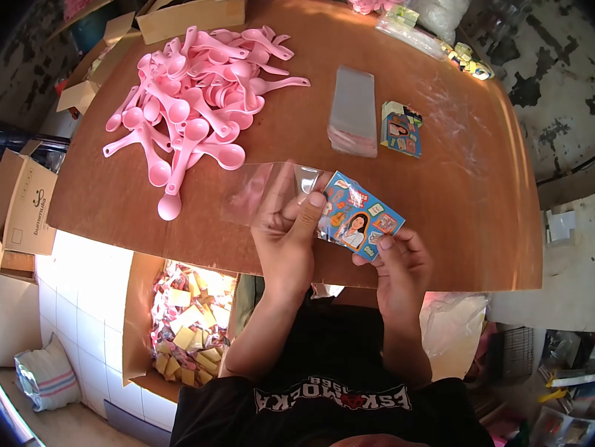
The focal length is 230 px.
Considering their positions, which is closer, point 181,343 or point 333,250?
point 333,250

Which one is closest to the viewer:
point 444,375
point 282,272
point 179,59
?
point 282,272

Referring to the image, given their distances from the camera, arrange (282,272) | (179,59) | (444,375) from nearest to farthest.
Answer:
1. (282,272)
2. (179,59)
3. (444,375)

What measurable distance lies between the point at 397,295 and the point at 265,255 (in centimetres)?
14.5

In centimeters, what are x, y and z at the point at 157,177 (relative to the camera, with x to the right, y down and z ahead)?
(-19.6, -6.4, 27.5)

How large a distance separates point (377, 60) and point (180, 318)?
42.59 inches

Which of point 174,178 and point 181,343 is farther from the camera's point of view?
point 181,343

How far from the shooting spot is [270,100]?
0.335 meters

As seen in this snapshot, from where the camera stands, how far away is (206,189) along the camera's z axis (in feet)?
0.961

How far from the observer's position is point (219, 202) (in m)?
0.292

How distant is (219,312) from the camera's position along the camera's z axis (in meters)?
0.863

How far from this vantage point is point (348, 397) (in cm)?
24.4

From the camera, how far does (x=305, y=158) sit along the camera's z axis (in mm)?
321

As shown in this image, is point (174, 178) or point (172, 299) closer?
point (174, 178)

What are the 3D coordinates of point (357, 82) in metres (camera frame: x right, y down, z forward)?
(0.110, -0.265, 0.365)

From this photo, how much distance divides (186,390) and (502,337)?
1.303 m

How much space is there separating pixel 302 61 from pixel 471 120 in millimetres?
417

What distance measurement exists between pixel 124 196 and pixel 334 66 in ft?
1.416

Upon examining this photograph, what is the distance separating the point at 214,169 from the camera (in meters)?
0.299

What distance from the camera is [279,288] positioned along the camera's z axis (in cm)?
22.4

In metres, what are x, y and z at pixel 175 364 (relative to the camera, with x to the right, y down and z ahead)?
(-0.555, 0.622, 0.780)

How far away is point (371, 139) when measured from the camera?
33.4 centimetres

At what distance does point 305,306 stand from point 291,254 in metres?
0.370
